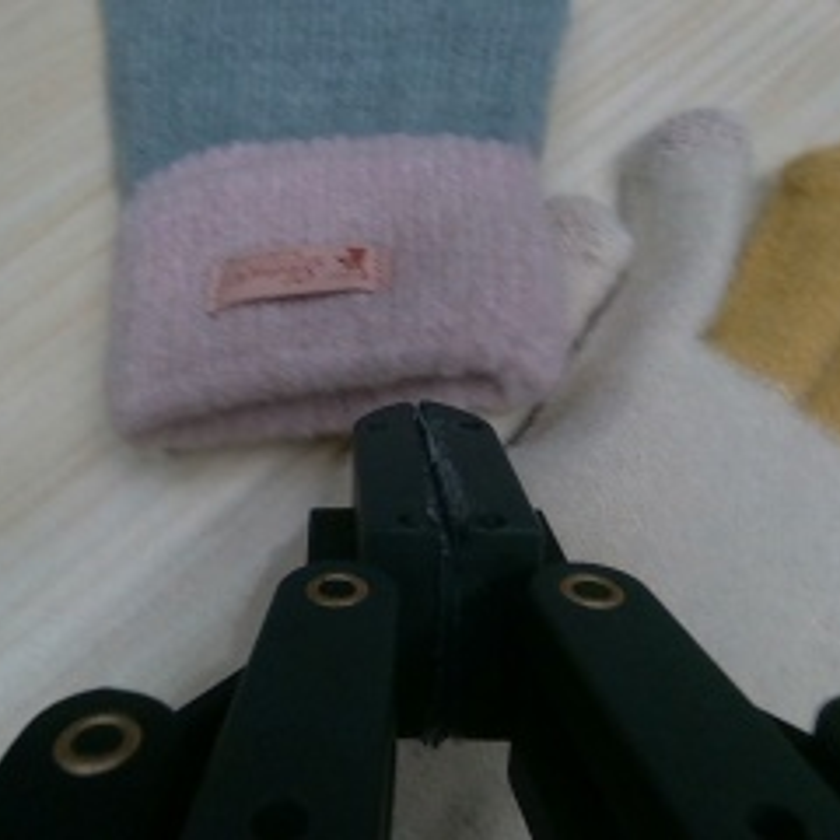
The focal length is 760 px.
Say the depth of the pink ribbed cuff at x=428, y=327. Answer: 12.2 cm
